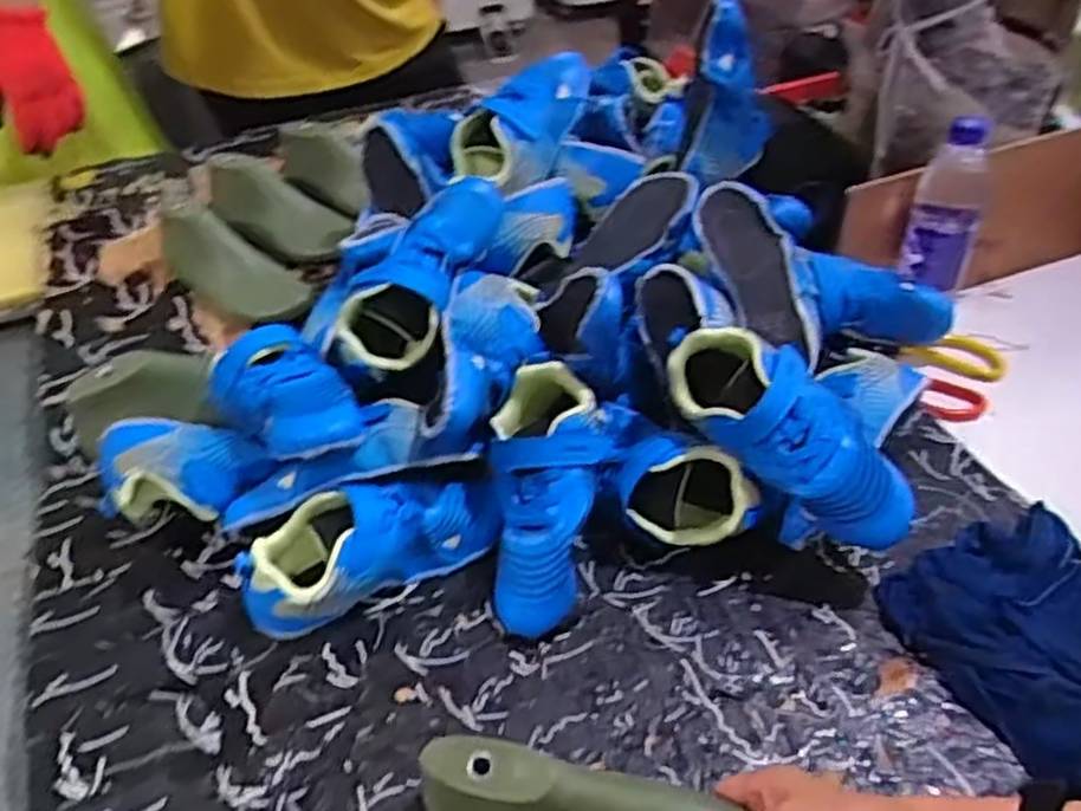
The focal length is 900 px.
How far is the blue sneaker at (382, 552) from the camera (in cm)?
70.8
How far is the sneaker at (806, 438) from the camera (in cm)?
69.4
